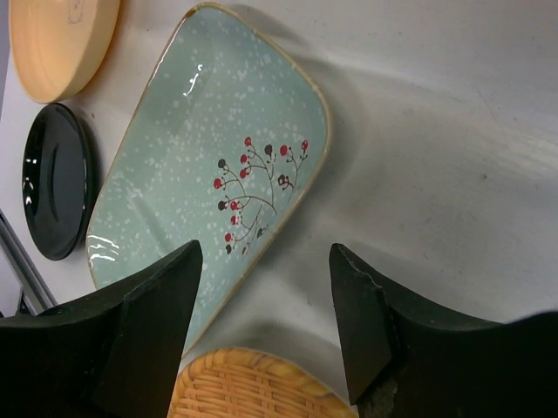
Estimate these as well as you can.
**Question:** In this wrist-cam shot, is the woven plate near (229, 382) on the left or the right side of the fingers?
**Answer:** left

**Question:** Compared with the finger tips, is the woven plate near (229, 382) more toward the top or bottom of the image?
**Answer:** bottom

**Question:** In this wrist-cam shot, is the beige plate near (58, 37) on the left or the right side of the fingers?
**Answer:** left

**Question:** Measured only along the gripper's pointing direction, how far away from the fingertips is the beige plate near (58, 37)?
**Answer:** about 26.7 centimetres

